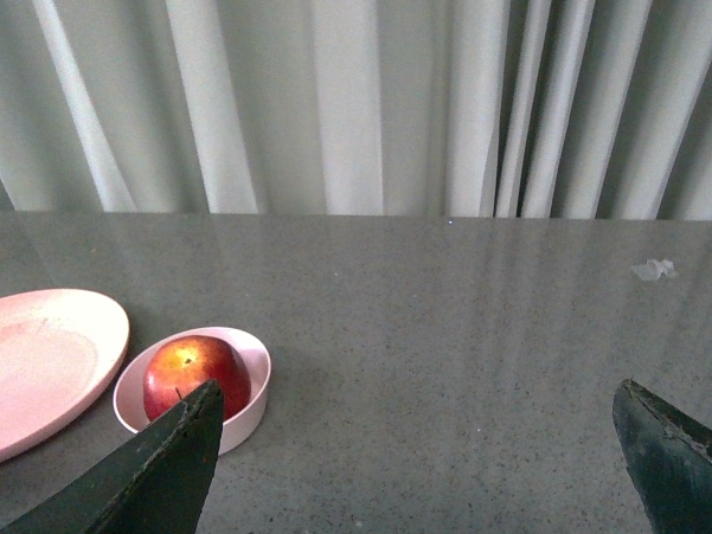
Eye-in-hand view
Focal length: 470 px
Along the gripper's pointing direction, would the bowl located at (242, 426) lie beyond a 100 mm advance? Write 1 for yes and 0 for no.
1
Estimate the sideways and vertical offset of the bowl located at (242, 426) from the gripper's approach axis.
left: 11.4 cm and down: 20.5 cm
